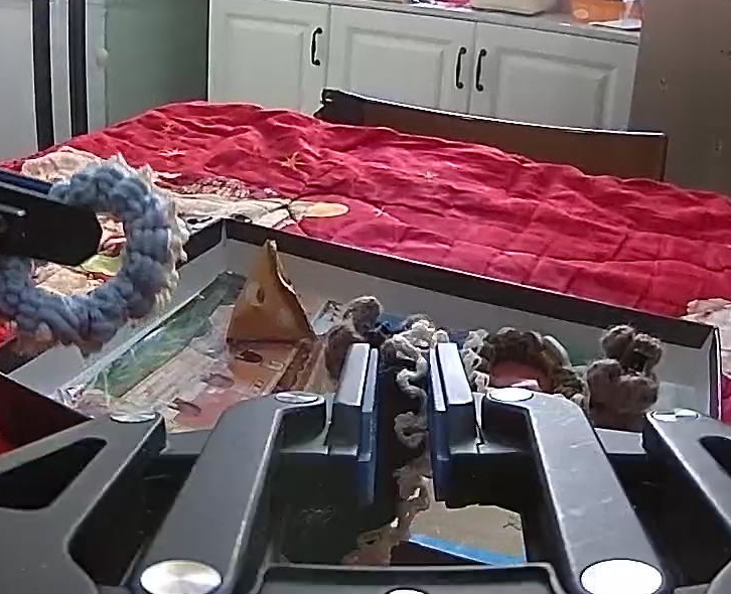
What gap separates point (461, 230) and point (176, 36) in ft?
6.61

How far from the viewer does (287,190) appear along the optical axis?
65.6 cm

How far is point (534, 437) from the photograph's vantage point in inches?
3.44

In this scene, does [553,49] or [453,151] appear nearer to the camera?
[453,151]

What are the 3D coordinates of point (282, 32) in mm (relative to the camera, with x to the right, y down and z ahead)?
(-255, -784, 2140)

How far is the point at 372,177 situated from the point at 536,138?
287mm

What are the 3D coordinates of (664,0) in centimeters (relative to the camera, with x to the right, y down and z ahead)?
(59.5, -57.6, 132.3)

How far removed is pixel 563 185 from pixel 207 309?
1.298ft

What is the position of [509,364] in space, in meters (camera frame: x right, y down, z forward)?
(0.079, 0.039, 0.411)

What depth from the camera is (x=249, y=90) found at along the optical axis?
2.28m

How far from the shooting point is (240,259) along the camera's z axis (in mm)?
490

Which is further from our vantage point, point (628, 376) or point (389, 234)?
point (389, 234)

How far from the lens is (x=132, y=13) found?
6.953 ft

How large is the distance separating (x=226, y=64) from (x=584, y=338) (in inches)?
82.44

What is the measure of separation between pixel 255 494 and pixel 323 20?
2.15 meters

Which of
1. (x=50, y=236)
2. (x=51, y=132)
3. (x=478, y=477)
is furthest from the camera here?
(x=51, y=132)

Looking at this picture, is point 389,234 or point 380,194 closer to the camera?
point 389,234

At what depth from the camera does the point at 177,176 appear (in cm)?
66.6

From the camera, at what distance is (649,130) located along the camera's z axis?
4.749 feet

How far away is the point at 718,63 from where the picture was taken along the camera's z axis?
1.32m

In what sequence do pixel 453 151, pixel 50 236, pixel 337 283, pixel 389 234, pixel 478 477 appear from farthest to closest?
pixel 453 151 > pixel 389 234 > pixel 337 283 > pixel 50 236 > pixel 478 477

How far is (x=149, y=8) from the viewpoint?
2.17 metres

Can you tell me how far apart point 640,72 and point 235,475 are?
4.990 ft
